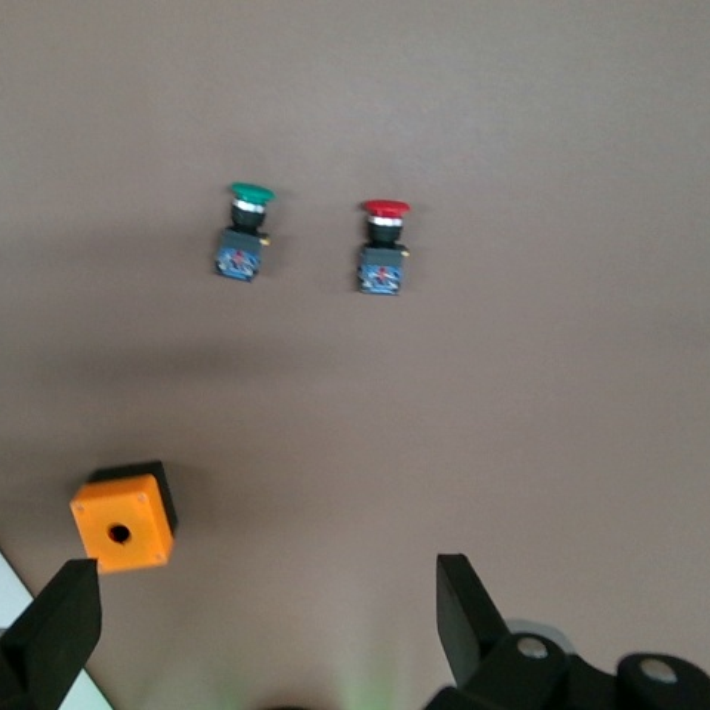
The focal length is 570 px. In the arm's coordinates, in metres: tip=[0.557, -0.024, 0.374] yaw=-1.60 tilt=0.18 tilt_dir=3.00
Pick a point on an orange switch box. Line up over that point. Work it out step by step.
Orange switch box: at (123, 511)
Going straight down, the gripper lands at: (298, 301)
Offset right in the picture ~ -0.161 m
Offset up in the picture ~ -0.181 m
Picture right, in the arm's axes = (cos(yaw), sin(yaw)) = (cos(-1.60), sin(-1.60)) = (-0.029, -1.000)
Picture up, in the arm's axes = (-sin(yaw), cos(yaw)) = (1.000, -0.029)
Move = offset right * picture right + offset up * picture up = -0.161 * (-0.029, -1.000) + (-0.181) * (1.000, -0.029) = (-0.176, 0.166) m
Goal = tip + move = (0.557, -0.024) + (-0.176, 0.166) = (0.381, 0.142) m
Length of the move = sqrt((-0.176)**2 + 0.166**2) = 0.242 m
Lined up before the move (within 0.02 m)? 0.242 >= 0.02, so no
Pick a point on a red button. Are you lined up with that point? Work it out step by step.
Red button: at (380, 207)
Going straight down, the gripper lands at: (298, 301)
Offset right in the picture ~ 0.071 m
Offset up in the picture ~ 0.084 m
Picture right, in the arm's axes = (cos(yaw), sin(yaw)) = (cos(-1.60), sin(-1.60)) = (-0.029, -1.000)
Picture up, in the arm's axes = (-sin(yaw), cos(yaw)) = (1.000, -0.029)
Move = offset right * picture right + offset up * picture up = 0.071 * (-0.029, -1.000) + 0.084 * (1.000, -0.029) = (0.082, -0.073) m
Goal = tip + move = (0.557, -0.024) + (0.082, -0.073) = (0.639, -0.097) m
Length of the move = sqrt(0.082**2 + (-0.073)**2) = 0.110 m
Lined up (within 0.02 m)? 0.110 >= 0.02, so no
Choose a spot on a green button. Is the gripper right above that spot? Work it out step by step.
Green button: at (252, 193)
Going straight down, the gripper lands at: (298, 301)
Offset right in the picture ~ -0.037 m
Offset up in the picture ~ 0.097 m
Picture right, in the arm's axes = (cos(yaw), sin(yaw)) = (cos(-1.60), sin(-1.60)) = (-0.029, -1.000)
Picture up, in the arm's axes = (-sin(yaw), cos(yaw)) = (1.000, -0.029)
Move = offset right * picture right + offset up * picture up = -0.037 * (-0.029, -1.000) + 0.097 * (1.000, -0.029) = (0.098, 0.034) m
Goal = tip + move = (0.557, -0.024) + (0.098, 0.034) = (0.655, 0.010) m
Length of the move = sqrt(0.098**2 + 0.034**2) = 0.104 m
Lined up (within 0.02 m)? 0.104 >= 0.02, so no
